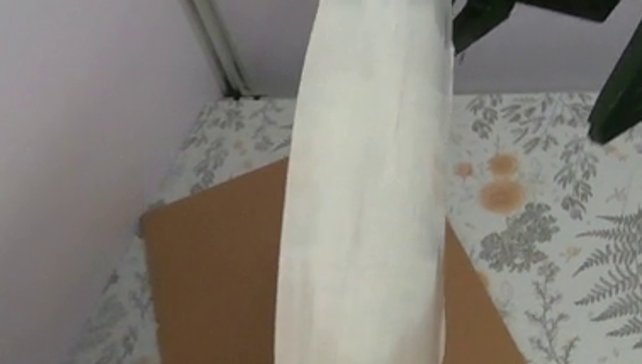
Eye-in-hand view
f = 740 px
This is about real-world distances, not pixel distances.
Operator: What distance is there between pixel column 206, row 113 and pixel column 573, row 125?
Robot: ~44.2 centimeters
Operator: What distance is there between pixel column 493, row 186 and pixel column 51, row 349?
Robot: ~46.6 centimeters
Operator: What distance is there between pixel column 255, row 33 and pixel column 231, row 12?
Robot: ~3.9 centimeters
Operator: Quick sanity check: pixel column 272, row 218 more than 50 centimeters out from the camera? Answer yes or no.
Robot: yes
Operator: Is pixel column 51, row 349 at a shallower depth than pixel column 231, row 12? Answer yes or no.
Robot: yes
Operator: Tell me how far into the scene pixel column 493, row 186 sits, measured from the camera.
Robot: ~73.2 centimeters
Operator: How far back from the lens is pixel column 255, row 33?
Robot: ~93.2 centimeters
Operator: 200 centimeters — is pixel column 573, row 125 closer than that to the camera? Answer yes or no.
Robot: yes
